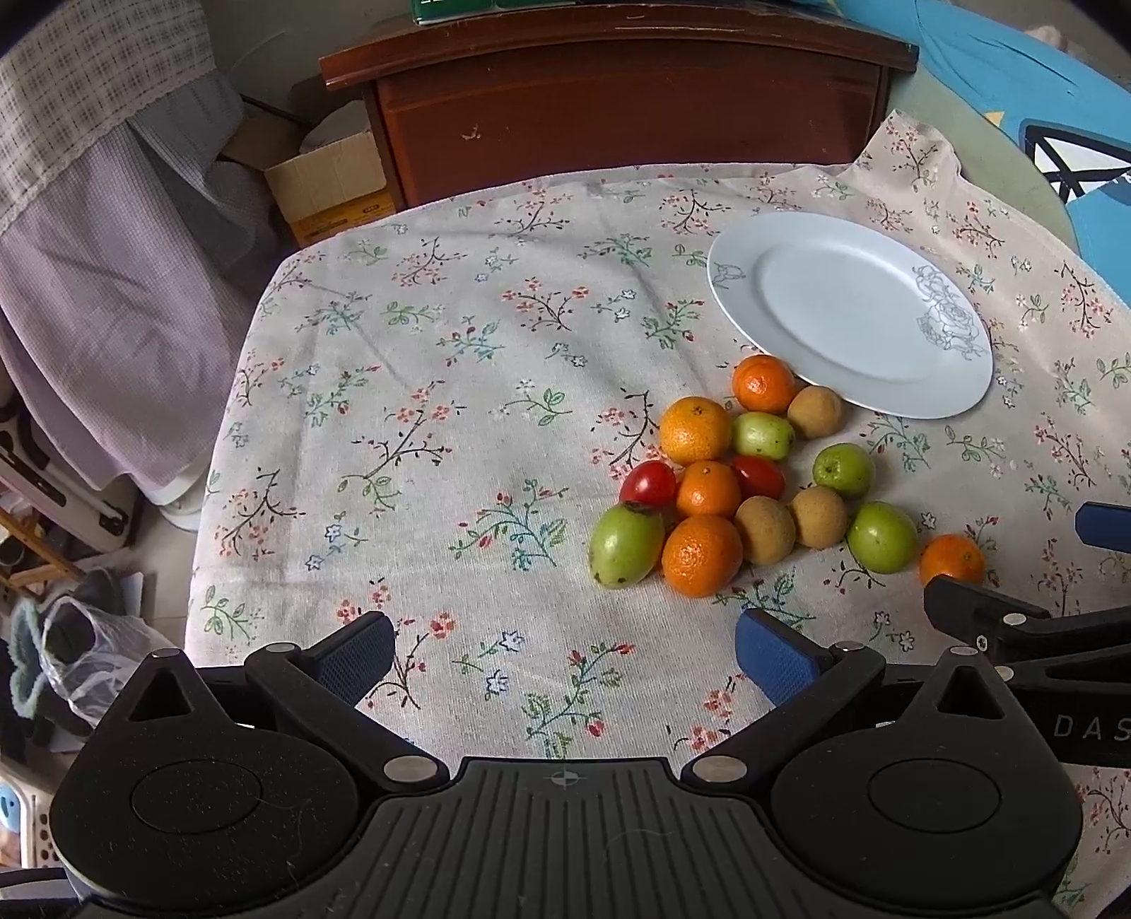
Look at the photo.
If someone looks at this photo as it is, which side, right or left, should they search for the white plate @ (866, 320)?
right
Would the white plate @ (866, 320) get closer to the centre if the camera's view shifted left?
no
